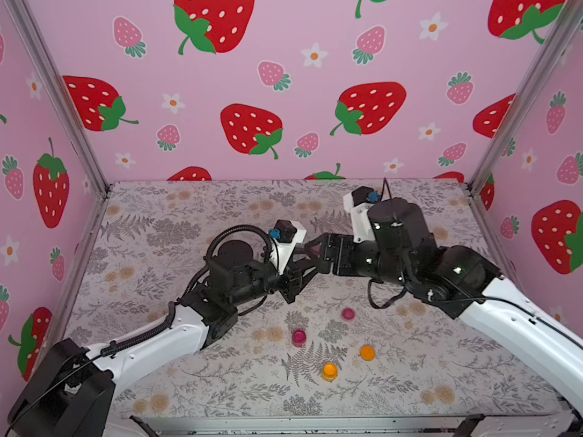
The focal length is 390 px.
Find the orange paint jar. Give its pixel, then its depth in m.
(330, 370), 0.858 m
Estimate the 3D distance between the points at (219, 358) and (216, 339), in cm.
29.8
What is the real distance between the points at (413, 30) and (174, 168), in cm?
75.4
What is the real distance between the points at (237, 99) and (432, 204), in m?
0.664
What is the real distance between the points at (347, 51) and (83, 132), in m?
0.742
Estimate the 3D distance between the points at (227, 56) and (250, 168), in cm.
36.2
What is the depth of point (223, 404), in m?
0.832
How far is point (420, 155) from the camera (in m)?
1.191
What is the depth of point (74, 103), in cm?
104.4
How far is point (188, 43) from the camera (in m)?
0.933
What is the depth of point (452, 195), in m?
1.222
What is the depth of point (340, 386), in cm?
85.5
